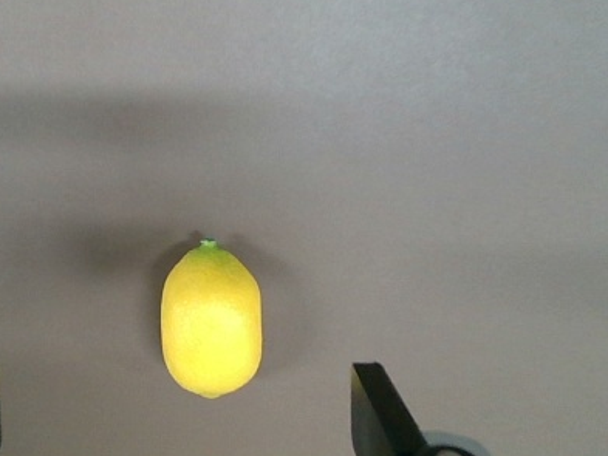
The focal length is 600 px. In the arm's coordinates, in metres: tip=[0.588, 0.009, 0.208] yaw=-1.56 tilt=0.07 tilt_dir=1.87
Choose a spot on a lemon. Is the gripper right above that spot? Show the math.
Lemon: pixel (212, 322)
Where the gripper would land: (218, 203)
Offset right in the picture ≈ -0.001 m
Offset up in the picture ≈ -0.053 m
Picture right, in the arm's axes = (cos(yaw), sin(yaw)) = (cos(-1.56), sin(-1.56)) = (0.011, -1.000)
Picture up, in the arm's axes = (-sin(yaw), cos(yaw)) = (1.000, 0.011)
Move = offset right × picture right + offset up × picture up = -0.001 × (0.011, -1.000) + (-0.053) × (1.000, 0.011) = (-0.053, 0.000) m
New position = tip + move = (0.588, 0.009) + (-0.053, 0.000) = (0.535, 0.009) m
Length of the move = √((-0.053)² + 0.000²) = 0.053 m
Lined up (within 0.02 m)? 0.053 ≥ 0.02, so no
